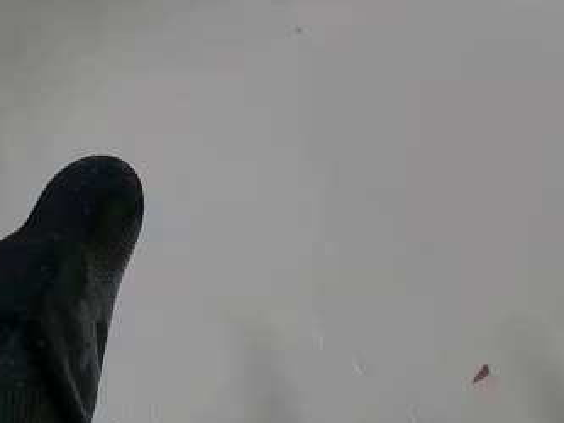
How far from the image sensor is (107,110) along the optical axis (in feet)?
0.869

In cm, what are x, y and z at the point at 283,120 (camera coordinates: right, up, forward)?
(0.1, 3.4, 25.1)

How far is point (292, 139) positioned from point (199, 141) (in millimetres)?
35

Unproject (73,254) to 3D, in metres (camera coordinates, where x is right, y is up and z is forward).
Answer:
(-0.024, -0.005, 0.079)

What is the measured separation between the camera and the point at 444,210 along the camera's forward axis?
22.3 cm

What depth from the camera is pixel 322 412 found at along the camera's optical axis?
0.632ft

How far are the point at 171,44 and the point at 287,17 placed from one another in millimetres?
51

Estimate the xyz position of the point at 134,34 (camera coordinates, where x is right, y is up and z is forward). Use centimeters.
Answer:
(-6.4, 7.8, 28.9)

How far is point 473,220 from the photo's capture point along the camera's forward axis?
22.0 centimetres

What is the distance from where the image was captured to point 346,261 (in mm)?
215

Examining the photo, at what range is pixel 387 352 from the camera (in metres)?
0.200

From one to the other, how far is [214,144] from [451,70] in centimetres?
9.8

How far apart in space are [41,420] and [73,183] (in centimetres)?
3.3

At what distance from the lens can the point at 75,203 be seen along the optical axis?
8.8 cm

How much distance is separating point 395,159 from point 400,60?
0.053 m

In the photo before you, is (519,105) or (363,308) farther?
(519,105)

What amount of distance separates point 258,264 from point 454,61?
11.8cm

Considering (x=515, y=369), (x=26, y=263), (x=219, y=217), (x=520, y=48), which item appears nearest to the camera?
(x=26, y=263)

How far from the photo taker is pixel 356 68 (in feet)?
0.870

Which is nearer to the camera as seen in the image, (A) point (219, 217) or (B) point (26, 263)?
(B) point (26, 263)

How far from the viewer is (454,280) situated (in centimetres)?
21.0

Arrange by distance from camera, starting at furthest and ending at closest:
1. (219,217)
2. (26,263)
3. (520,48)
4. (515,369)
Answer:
(520,48)
(219,217)
(515,369)
(26,263)

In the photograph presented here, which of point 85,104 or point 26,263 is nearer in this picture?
point 26,263
